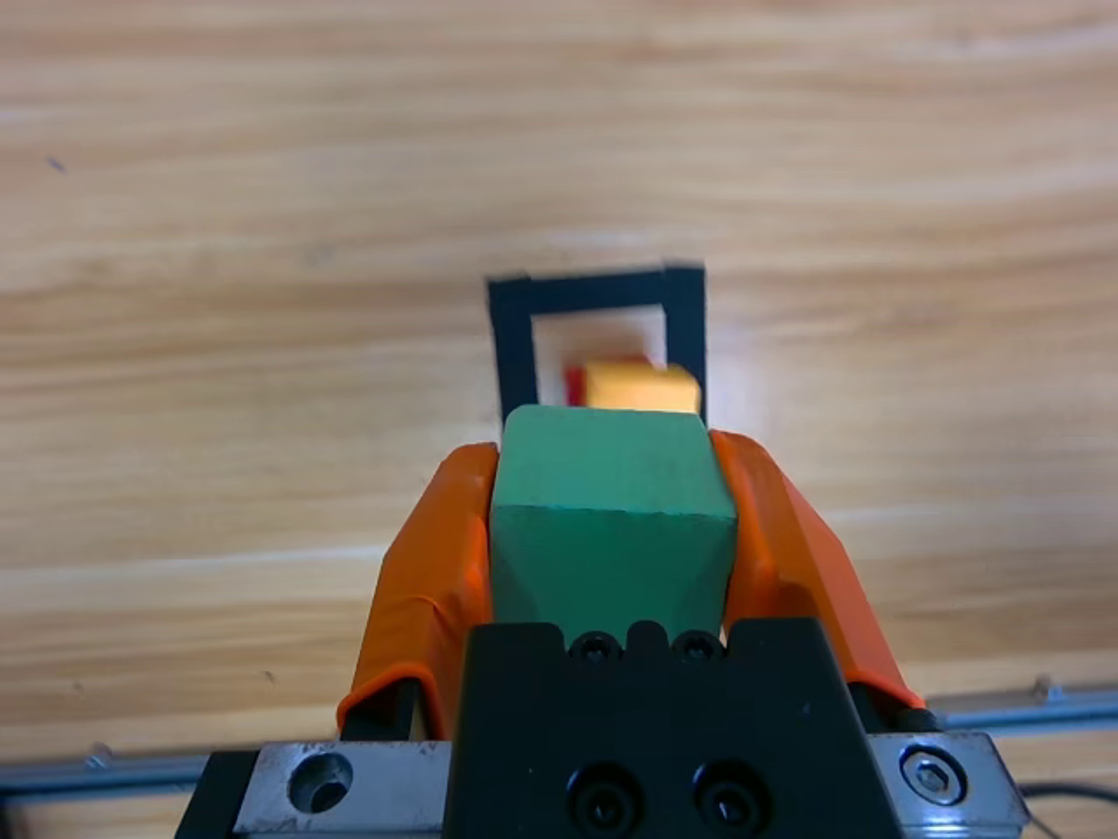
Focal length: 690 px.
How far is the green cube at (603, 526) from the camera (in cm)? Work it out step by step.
Real size ≈ 4.0 cm
Edge pixels: (492, 521), (734, 532)
Size in the image = √((734 - 492)² + (532 - 521)²) = 242 px
Distance from the camera = focal length × real size / size in the image = 690 × 4.0 / 242 = 11.4 cm
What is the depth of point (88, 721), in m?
0.375
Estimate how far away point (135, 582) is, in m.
0.358
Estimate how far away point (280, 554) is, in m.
0.356
